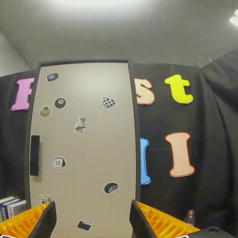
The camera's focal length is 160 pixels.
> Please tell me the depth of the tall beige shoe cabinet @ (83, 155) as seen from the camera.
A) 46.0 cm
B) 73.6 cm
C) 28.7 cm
A
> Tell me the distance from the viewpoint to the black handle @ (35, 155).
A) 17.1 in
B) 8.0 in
A
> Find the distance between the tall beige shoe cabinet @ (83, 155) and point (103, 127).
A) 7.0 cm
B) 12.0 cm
B
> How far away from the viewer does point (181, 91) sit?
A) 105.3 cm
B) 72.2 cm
A
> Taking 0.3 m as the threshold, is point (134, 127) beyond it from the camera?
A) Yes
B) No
A
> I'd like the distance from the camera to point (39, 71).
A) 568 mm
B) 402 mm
A
